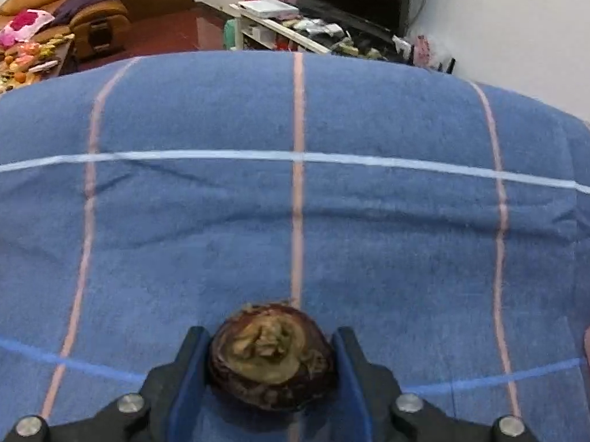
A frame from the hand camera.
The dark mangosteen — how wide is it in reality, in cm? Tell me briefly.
Edge to edge, the dark mangosteen spans 4 centimetres.
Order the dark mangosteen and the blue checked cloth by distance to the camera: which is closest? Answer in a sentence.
Comparing the dark mangosteen with the blue checked cloth, the nearer to the camera is the dark mangosteen.
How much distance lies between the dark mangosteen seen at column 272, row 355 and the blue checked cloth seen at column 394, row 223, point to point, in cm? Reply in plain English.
Straight-line distance, the dark mangosteen to the blue checked cloth: 7 centimetres.
